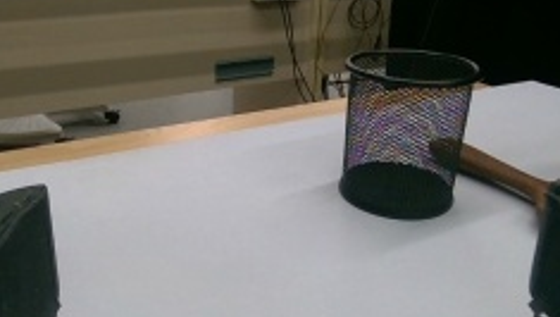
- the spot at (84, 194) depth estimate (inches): 14.6
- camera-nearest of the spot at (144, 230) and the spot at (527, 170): spot at (144, 230)
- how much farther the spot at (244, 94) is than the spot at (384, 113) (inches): 74.6
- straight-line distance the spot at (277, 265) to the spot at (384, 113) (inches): 4.7
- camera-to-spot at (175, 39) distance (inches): 59.5
